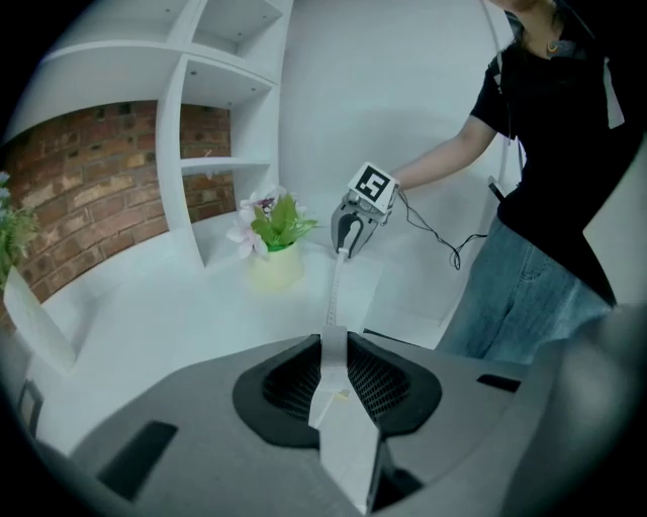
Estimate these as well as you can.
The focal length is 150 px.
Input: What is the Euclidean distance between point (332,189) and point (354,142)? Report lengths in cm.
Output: 23.5
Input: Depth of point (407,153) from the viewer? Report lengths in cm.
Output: 49.8
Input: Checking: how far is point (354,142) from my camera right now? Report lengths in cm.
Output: 56.3
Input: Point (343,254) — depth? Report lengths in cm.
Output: 33.9
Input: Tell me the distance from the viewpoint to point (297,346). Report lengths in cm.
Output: 8.6
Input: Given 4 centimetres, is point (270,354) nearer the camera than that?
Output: Nope
